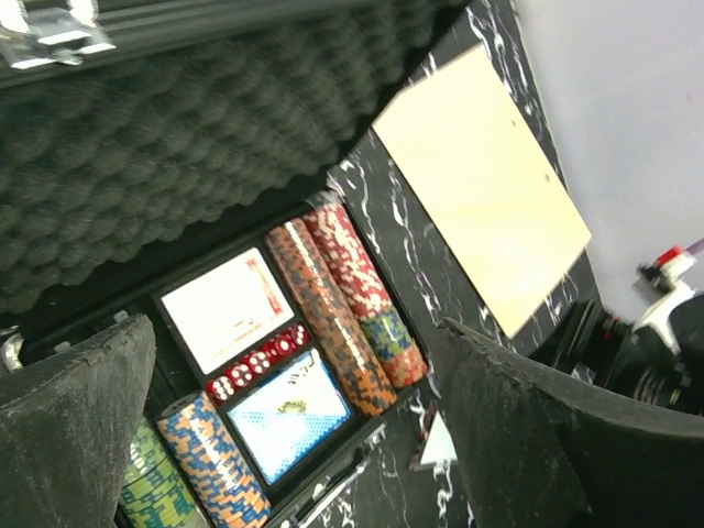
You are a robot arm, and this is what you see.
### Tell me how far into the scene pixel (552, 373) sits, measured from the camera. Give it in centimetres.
10.1 cm

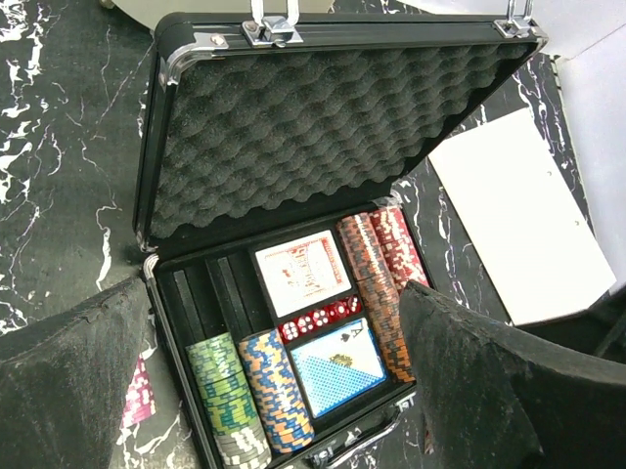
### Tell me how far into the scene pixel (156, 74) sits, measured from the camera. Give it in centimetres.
19.8 cm

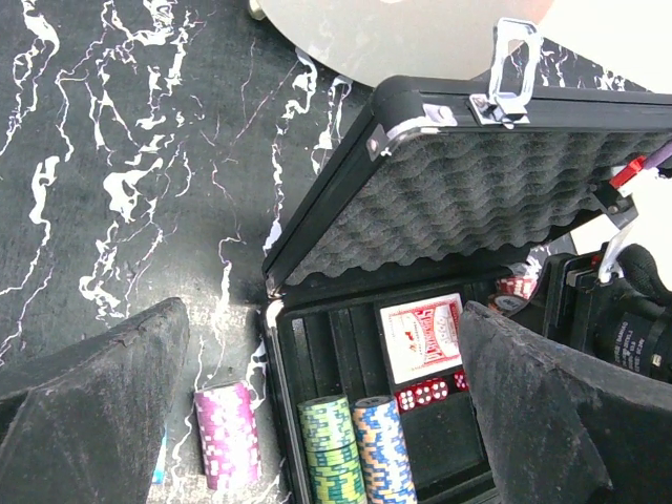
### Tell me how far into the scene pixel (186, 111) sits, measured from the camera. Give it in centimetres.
38.2 cm

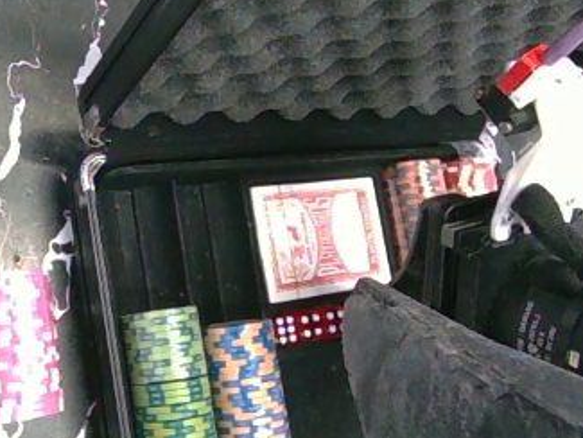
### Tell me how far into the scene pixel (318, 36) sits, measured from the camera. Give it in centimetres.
36.6 cm

